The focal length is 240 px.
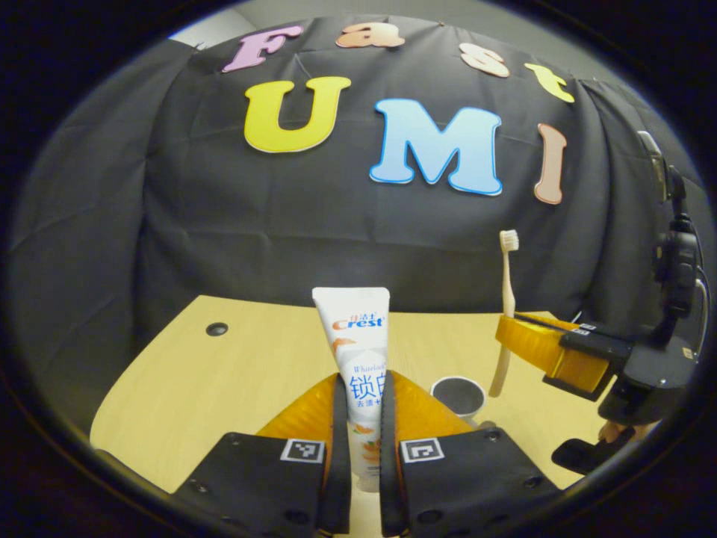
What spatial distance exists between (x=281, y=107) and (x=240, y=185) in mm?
348

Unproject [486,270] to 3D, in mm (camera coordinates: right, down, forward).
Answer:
(471, 4, 793)

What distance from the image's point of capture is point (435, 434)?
0.234ft

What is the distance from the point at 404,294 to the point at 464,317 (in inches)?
9.26

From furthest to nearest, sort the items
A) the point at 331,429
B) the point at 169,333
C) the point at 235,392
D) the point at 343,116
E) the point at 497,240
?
the point at 497,240
the point at 343,116
the point at 169,333
the point at 235,392
the point at 331,429

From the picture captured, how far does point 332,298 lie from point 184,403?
0.420 metres

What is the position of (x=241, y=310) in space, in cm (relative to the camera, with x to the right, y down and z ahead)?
(-34.5, 13.5, 63.5)

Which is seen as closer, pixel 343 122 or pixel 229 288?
pixel 343 122

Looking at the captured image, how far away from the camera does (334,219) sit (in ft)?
2.474

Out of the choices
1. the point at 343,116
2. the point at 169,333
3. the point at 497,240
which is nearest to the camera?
the point at 169,333

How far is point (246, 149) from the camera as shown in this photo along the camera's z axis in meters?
0.663

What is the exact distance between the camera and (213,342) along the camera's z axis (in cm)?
47.7

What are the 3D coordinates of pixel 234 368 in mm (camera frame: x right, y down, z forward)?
(-262, 231, 411)

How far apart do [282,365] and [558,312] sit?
1206 millimetres

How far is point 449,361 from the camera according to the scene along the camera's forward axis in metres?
0.493

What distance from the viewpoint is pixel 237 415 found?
29.3 cm

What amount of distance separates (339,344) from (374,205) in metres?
0.676

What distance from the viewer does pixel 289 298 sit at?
84.4cm

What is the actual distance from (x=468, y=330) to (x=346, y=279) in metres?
0.442

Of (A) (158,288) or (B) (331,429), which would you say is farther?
(A) (158,288)

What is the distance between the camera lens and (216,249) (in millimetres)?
781

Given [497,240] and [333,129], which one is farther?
[497,240]

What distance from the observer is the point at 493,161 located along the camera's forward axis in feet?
2.144
